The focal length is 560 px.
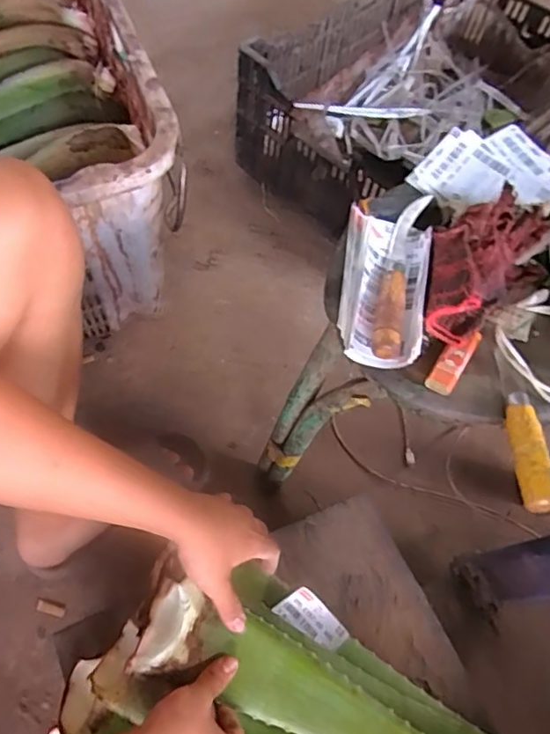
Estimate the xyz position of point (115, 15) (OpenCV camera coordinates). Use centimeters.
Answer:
(-20.4, -44.0, 69.5)

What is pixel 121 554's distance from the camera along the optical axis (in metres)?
0.730

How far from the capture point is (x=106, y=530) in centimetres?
73.2

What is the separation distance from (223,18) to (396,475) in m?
1.161

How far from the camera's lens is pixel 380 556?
66.7cm

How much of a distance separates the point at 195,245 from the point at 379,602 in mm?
653

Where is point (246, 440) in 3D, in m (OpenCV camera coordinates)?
(-0.047, 0.110, 0.830)

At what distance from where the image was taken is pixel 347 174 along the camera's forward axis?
0.891 m

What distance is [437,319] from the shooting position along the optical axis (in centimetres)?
52.9

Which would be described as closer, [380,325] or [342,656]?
[380,325]

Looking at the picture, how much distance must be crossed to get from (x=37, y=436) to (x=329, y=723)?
15.34 inches

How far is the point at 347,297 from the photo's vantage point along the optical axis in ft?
1.738

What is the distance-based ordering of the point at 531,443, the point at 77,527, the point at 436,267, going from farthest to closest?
the point at 77,527, the point at 436,267, the point at 531,443

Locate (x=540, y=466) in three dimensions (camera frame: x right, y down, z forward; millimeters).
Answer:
(203, 78, 455)

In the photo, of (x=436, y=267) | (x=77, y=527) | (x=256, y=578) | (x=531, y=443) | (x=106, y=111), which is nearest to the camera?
(x=531, y=443)

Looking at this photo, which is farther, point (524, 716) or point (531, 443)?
point (524, 716)

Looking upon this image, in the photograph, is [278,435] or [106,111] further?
[106,111]

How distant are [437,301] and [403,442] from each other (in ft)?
1.266

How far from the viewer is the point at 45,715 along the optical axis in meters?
0.653

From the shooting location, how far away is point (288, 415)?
0.626m

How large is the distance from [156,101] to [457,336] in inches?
16.31

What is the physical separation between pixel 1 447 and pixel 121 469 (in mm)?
98

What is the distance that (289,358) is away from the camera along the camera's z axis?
2.951ft
